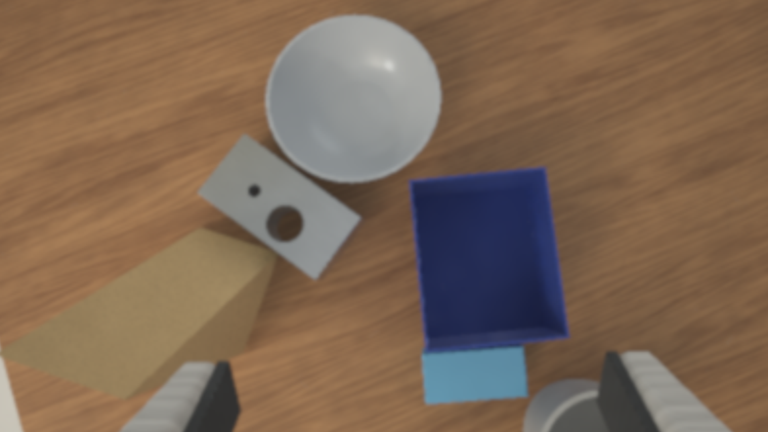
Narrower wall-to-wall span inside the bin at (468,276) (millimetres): 111
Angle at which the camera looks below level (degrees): 81
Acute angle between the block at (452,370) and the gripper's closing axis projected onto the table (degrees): 3
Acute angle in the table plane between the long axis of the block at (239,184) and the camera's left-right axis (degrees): 36
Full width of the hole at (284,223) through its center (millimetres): 35
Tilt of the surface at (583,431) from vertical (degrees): 90
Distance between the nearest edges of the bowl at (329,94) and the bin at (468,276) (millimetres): 20
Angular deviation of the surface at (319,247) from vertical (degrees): 90
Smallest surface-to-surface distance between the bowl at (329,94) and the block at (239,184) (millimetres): 10
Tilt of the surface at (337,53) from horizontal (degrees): 47
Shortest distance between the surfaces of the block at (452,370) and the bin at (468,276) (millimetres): 6
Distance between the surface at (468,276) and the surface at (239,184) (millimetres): 232
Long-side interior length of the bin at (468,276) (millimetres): 137
